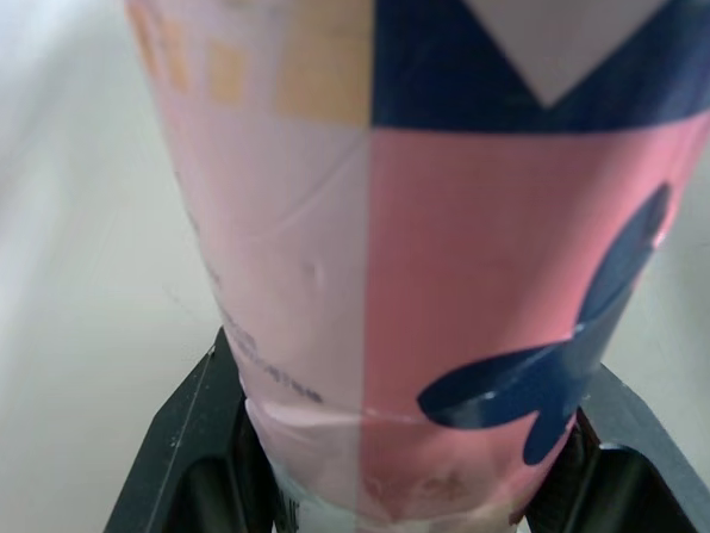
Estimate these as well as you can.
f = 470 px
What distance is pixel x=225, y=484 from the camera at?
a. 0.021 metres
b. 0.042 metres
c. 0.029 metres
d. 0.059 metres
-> d
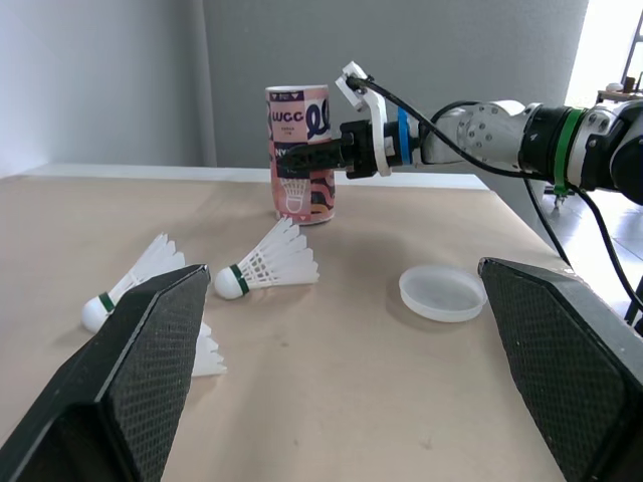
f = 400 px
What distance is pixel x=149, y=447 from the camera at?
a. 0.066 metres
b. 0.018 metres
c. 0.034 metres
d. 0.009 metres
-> a
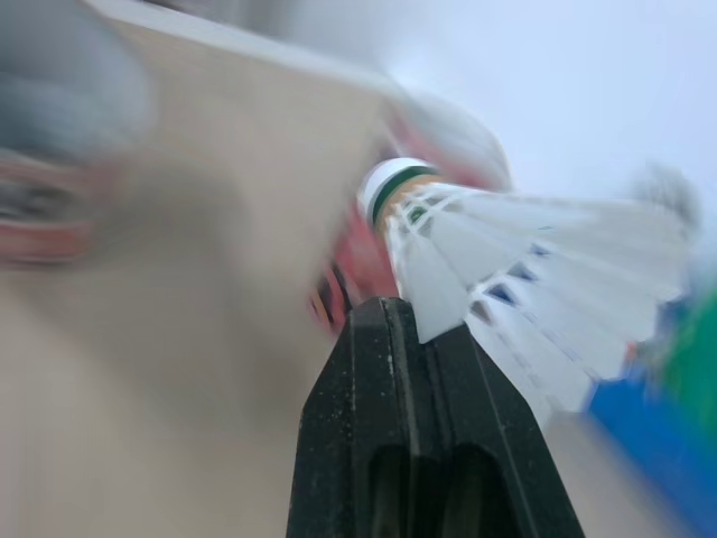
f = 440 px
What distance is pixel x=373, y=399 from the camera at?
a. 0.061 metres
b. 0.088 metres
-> a
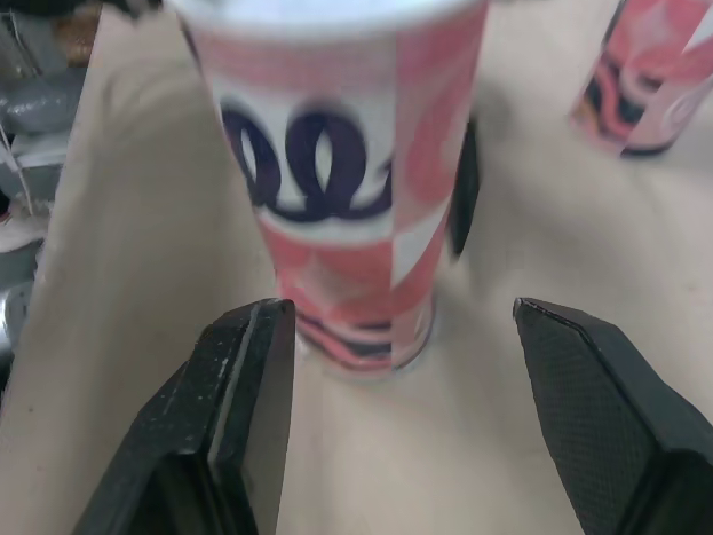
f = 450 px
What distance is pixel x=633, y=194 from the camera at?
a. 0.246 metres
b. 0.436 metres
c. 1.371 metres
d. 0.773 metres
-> a
